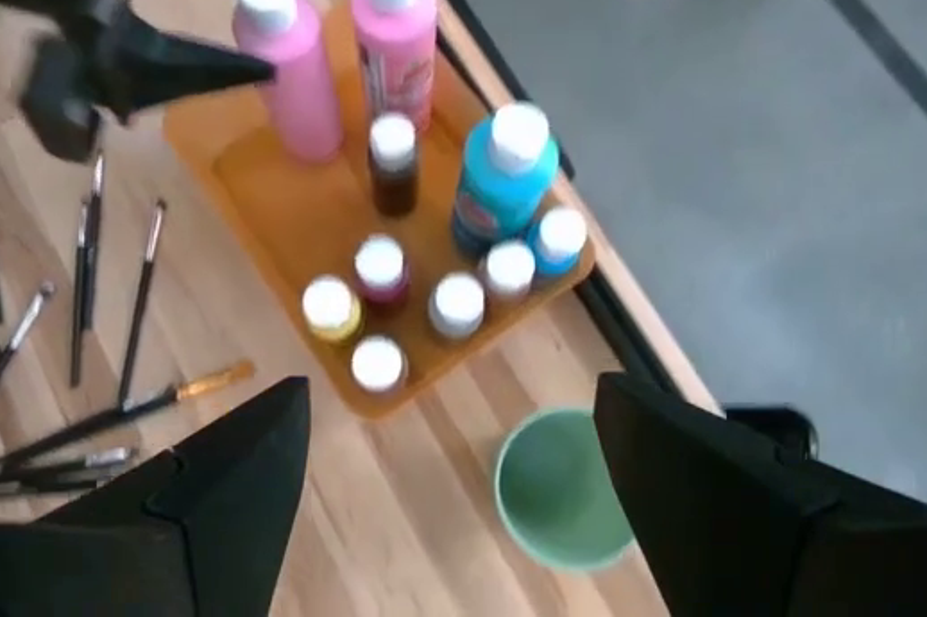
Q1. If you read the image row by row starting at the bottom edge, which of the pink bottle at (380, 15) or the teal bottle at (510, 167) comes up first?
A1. The teal bottle

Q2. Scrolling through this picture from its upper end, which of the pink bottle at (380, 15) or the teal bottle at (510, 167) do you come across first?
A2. The pink bottle

